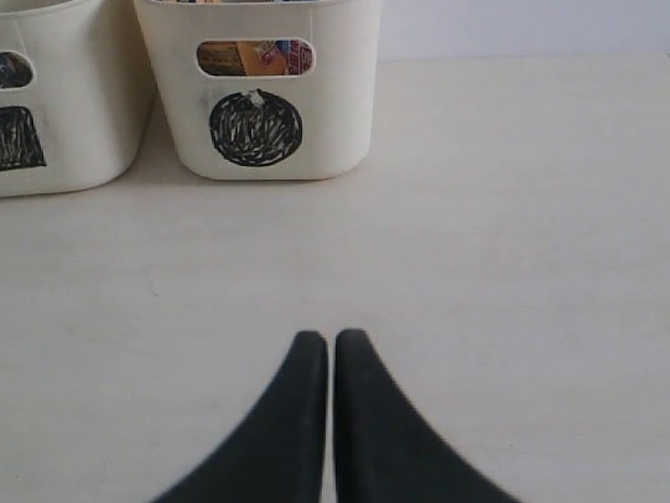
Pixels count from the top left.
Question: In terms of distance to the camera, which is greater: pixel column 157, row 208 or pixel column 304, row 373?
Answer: I think pixel column 157, row 208.

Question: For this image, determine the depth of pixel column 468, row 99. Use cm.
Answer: It's about 57.7 centimetres away.

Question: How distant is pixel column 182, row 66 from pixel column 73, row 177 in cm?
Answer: Close to 12.9 centimetres.

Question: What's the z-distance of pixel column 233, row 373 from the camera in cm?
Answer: Around 33.8 centimetres.

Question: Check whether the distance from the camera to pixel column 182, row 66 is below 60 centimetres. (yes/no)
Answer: yes

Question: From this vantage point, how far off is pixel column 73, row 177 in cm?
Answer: Roughly 46.1 centimetres from the viewpoint.

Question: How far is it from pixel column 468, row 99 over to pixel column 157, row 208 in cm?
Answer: Approximately 30.9 centimetres.

